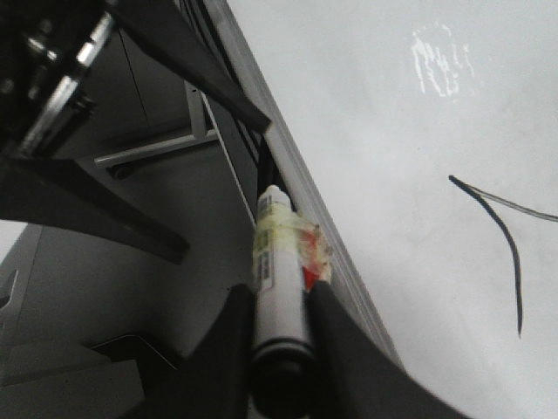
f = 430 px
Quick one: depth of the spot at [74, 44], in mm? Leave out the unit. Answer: 165
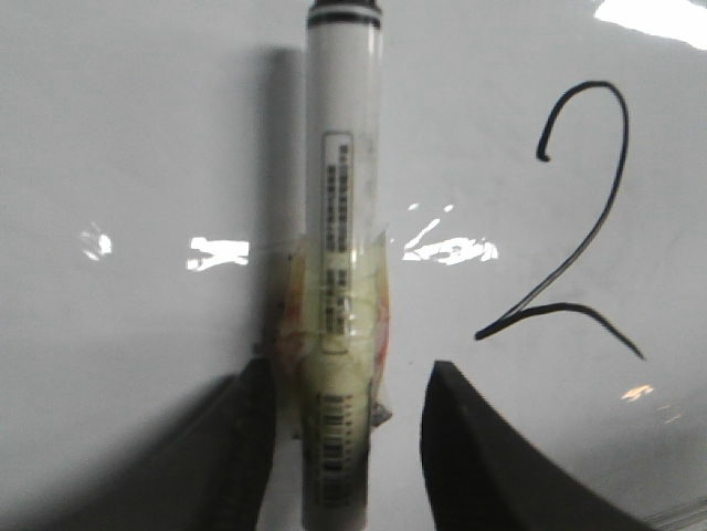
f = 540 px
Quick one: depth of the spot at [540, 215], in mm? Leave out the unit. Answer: 165
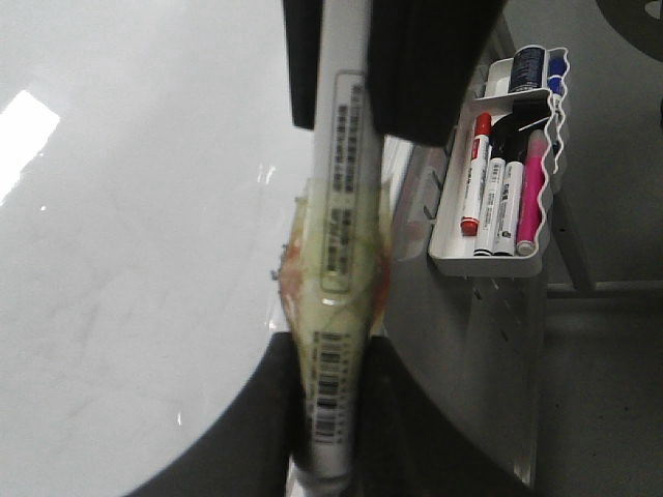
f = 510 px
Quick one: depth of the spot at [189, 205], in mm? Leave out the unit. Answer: 239
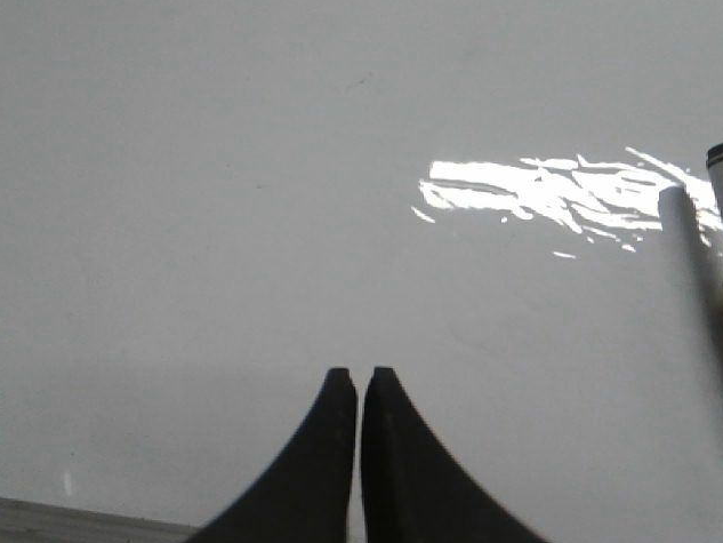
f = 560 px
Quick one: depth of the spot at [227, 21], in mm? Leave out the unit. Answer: 275
